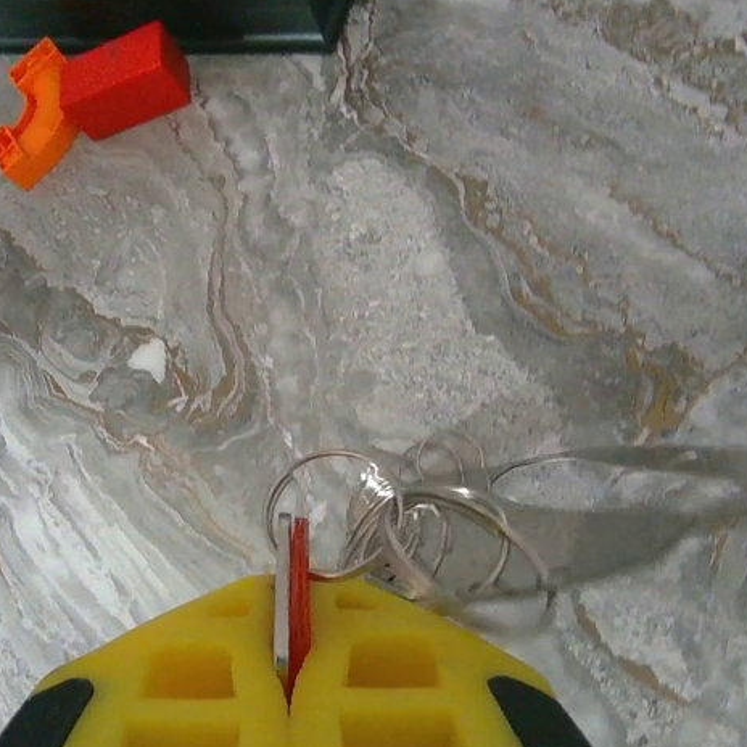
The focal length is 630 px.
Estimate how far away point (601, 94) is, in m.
0.242
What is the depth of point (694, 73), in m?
0.231
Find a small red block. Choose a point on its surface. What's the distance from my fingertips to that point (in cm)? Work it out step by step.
Where the fingertips would meet: pixel (289, 609), depth ~ 9.3 cm
Small red block: pixel (127, 81), depth ~ 30.0 cm
Forward = object depth - fingertip depth = 30.0 - 9.3 = 20.7 cm
Right of the fingertips ~ -7.5 cm
Down from the fingertips ~ -17.5 cm
Total distance = sqrt(forward**2 + right**2 + down**2) = sqrt(20.7**2 + (-7.5)**2 + (-17.5)**2) = 28.1 cm
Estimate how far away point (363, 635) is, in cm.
7.2
